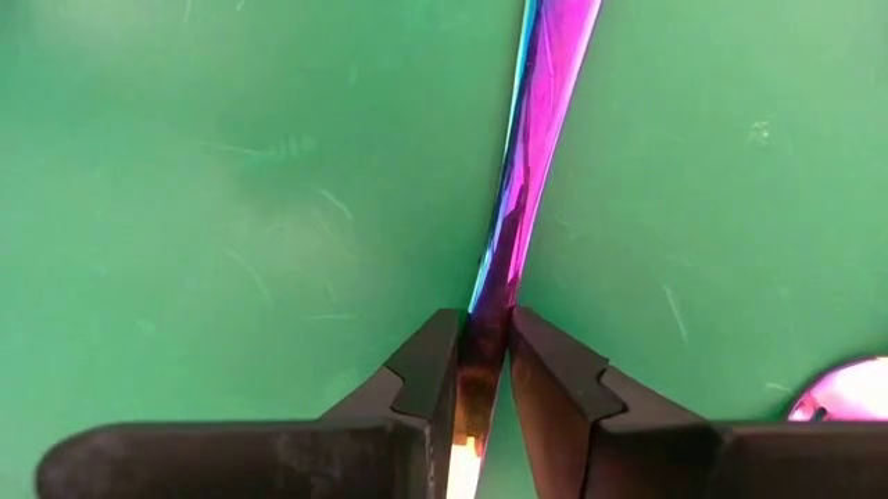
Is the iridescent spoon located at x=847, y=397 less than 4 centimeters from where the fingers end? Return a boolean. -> False
